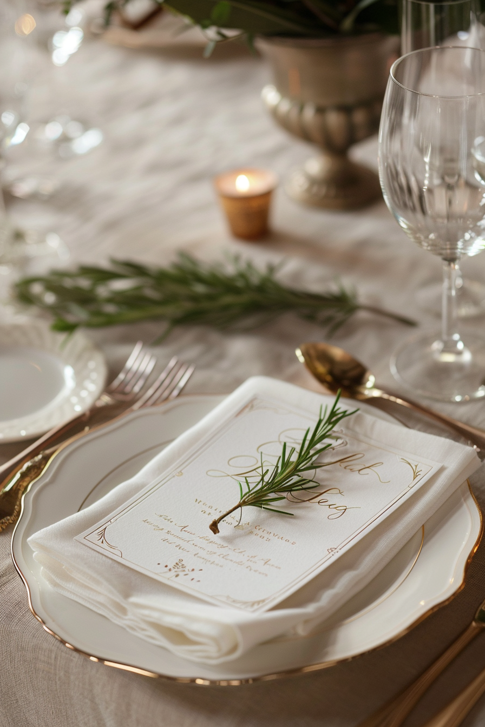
From where this photo was taken, how far away is the menu card? Use mm. Reply in plain English.
=> The menu card has a depth from the camera of 565 mm.
how far away is the folded white napkin from the camera in this shot
Use mm. Reply in plain English.
=> The depth of the folded white napkin is 517 mm.
How far is the gold candle holder @ <247, 200> located from the rosemary sprig @ <182, 297>? Use mm. Reply in plain English.
=> The distance of the gold candle holder @ <247, 200> from the rosemary sprig @ <182, 297> is about 117 mm.
From the camera, how far is the rosemary sprig @ <182, 297>? Use mm. Reply in plain English.
=> The range from the camera to the rosemary sprig @ <182, 297> is 782 mm.
In this image, is the metal urn vase @ <329, 109> over 2000 mm away from the camera? Yes or no?
=> No
camera to the surface at <244, 209> distance pls
Use mm. Reply in plain English.
=> The surface at <244, 209> appears at a camera distance of 857 mm.
